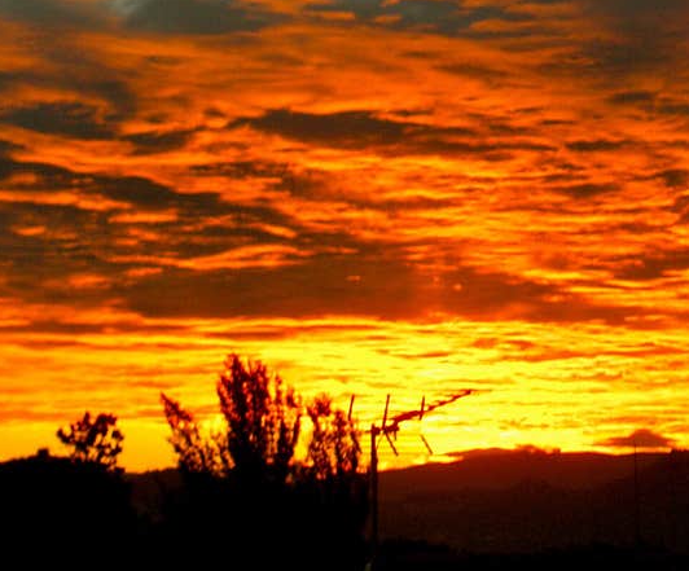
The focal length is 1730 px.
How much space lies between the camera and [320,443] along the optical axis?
72.4m

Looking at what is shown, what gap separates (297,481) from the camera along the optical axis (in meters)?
72.5

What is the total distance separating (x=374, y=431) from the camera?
7238 cm

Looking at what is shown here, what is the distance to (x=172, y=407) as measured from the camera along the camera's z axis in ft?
243

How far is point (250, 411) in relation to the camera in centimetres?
7320

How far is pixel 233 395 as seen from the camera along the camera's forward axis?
73718mm
